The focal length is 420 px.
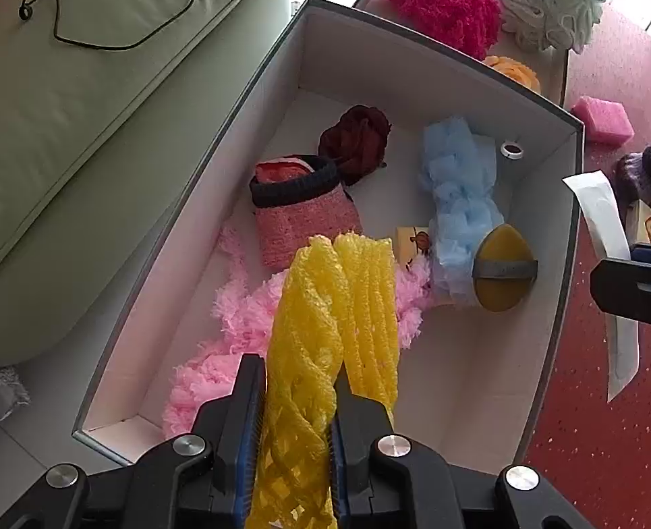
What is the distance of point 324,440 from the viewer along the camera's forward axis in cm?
9.2

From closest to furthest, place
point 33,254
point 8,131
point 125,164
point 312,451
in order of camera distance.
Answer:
point 312,451, point 8,131, point 33,254, point 125,164

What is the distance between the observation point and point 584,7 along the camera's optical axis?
0.986 feet

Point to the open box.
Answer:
(549, 230)

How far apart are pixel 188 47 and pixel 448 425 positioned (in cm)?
60.3

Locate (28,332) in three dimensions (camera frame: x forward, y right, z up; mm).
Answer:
(549, -480, -115)

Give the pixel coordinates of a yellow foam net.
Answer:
(330, 338)

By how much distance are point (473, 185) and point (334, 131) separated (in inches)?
4.19

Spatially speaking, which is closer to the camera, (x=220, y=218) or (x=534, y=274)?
(x=534, y=274)

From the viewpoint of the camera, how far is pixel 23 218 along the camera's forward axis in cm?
44.4

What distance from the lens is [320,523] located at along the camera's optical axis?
9.2 centimetres

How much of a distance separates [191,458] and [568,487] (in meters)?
0.351

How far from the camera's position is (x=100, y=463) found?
0.706 meters

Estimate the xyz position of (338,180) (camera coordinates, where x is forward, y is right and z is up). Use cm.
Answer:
(28.2, 1.0, 5.7)

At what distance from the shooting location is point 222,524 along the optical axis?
67mm

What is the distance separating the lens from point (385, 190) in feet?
1.041

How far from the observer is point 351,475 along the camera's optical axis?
0.250ft

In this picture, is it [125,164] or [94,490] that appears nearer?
[94,490]

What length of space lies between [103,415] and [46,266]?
1.483ft
